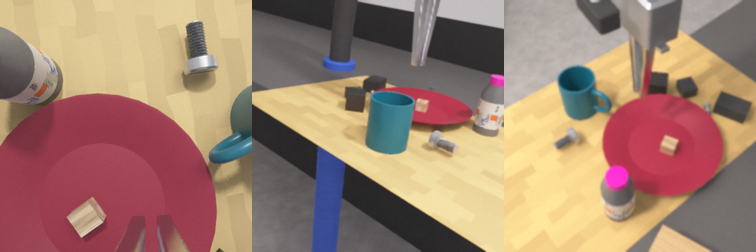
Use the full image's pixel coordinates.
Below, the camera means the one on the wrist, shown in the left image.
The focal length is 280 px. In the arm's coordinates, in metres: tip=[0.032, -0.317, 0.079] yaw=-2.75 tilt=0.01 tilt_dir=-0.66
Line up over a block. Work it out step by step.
Block: at (86, 216)
Spot straight below the gripper: (151, 187)
Gap right in the image ≈ -0.058 m
Gap up in the image ≈ -0.019 m
Image right, in the arm's axes = (cos(yaw), sin(yaw)) = (cos(-2.75), sin(-2.75)) = (-0.924, -0.382)
Image up, in the arm's axes = (-sin(yaw), cos(yaw)) = (0.382, -0.924)
Move = gap right × image right + gap up × image up = -0.058 × (-0.924, -0.382) + (-0.019) × (0.382, -0.924) = (0.046, 0.040) m
Target = tip + move = (0.032, -0.317) + (0.046, 0.040) = (0.078, -0.277) m
Length of the move = √(0.046² + 0.040²) = 0.061 m
Lined up before the move (within 0.02 m)? 0.061 ≥ 0.02, so no
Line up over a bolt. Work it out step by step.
Bolt: at (198, 52)
Spot straight below the gripper: (151, 187)
Gap right in the image ≈ 0.044 m
Gap up in the image ≈ 0.119 m
Image right, in the arm's axes = (cos(yaw), sin(yaw)) = (cos(-2.75), sin(-2.75)) = (-0.924, -0.382)
Image up, in the arm's axes = (-sin(yaw), cos(yaw)) = (0.382, -0.924)
Move = gap right × image right + gap up × image up = 0.044 × (-0.924, -0.382) + 0.119 × (0.382, -0.924) = (0.005, -0.127) m
Target = tip + move = (0.032, -0.317) + (0.005, -0.127) = (0.037, -0.444) m
Length of the move = √(0.005² + (-0.127)²) = 0.127 m
Lined up before the move (within 0.02 m)? 0.127 ≥ 0.02, so no
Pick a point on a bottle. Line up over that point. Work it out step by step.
Bottle: at (2, 65)
Spot straight below the gripper: (151, 187)
Gap right in the image ≈ -0.089 m
Gap up in the image ≈ 0.098 m
Image right, in the arm's axes = (cos(yaw), sin(yaw)) = (cos(-2.75), sin(-2.75)) = (-0.924, -0.382)
Image up, in the arm's axes = (-sin(yaw), cos(yaw)) = (0.382, -0.924)
Move = gap right × image right + gap up × image up = -0.089 × (-0.924, -0.382) + 0.098 × (0.382, -0.924) = (0.120, -0.057) m
Target = tip + move = (0.032, -0.317) + (0.120, -0.057) = (0.152, -0.374) m
Length of the move = √(0.120² + (-0.057)²) = 0.133 m
Lined up before the move (within 0.02 m)? 0.133 ≥ 0.02, so no
